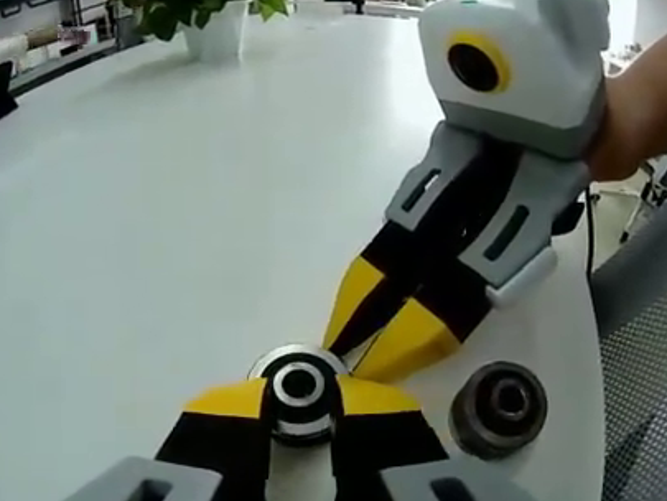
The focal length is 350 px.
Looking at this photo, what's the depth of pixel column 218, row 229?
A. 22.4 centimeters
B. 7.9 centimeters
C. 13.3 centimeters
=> A
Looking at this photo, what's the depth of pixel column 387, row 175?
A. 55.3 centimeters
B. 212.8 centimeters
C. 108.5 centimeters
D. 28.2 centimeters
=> D
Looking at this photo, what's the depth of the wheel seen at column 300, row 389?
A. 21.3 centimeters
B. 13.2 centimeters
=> B
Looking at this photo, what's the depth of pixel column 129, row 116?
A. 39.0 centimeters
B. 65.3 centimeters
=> A
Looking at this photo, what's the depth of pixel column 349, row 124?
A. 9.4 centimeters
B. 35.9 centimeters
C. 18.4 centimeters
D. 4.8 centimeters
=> B
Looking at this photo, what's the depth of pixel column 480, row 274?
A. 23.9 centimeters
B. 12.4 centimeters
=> B
